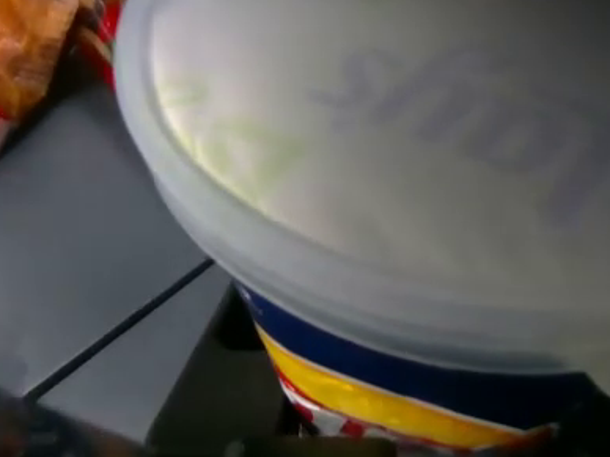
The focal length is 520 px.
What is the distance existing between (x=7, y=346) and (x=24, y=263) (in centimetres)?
5.2

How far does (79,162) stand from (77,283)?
0.311 feet

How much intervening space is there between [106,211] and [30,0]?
0.437ft

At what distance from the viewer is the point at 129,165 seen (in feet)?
1.175

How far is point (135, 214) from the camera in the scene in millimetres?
336

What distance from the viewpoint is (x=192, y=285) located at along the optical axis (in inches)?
11.91

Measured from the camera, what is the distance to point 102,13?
356 mm

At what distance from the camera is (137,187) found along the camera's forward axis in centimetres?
34.7

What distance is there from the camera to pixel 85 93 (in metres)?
0.401

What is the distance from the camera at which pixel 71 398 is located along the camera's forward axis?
276 mm

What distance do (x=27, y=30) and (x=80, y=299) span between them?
17.2 cm

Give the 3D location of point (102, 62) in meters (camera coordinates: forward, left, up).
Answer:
(0.384, 0.144, 0.120)

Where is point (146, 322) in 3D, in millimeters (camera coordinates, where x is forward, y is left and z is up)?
(293, 85, -52)

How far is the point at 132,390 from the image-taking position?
10.76 inches

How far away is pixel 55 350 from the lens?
0.956 feet

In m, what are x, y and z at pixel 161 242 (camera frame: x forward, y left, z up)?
(0.321, 0.085, -0.009)
